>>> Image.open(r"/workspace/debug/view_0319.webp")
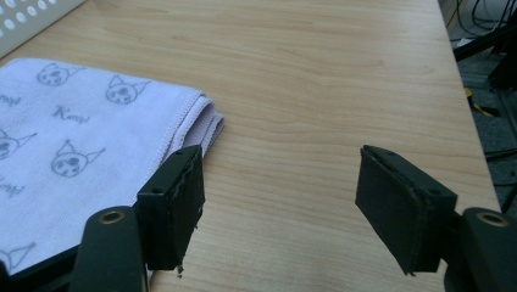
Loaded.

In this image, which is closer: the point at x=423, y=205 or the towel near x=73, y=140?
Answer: The point at x=423, y=205 and the towel near x=73, y=140 differ in depth, and the closer of them is the point at x=423, y=205.
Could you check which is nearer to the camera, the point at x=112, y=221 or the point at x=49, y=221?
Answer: Looking at the point at x=112, y=221 and the point at x=49, y=221, the camera sits closer to the point at x=112, y=221.
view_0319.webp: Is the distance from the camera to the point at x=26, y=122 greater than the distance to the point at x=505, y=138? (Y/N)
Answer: N.
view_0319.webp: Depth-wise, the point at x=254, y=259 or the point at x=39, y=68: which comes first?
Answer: Of the point at x=254, y=259 and the point at x=39, y=68, the camera is closer to the point at x=254, y=259.
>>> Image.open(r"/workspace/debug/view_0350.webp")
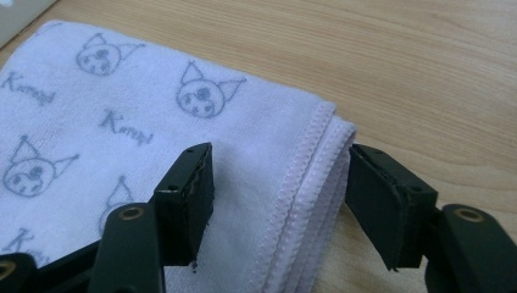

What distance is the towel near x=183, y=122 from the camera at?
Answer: The distance between the camera and the towel near x=183, y=122 comes out to 0.11m.
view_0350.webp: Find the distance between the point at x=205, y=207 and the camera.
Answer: As far as I can tell, the point at x=205, y=207 is 0.08m from the camera.
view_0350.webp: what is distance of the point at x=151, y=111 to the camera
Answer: Along the camera's viewing axis, the point at x=151, y=111 is 0.11m out.
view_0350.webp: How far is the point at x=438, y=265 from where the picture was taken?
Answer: In camera coordinates, the point at x=438, y=265 has a depth of 0.06m.
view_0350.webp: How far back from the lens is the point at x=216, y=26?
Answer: The point at x=216, y=26 sits 0.18m from the camera.
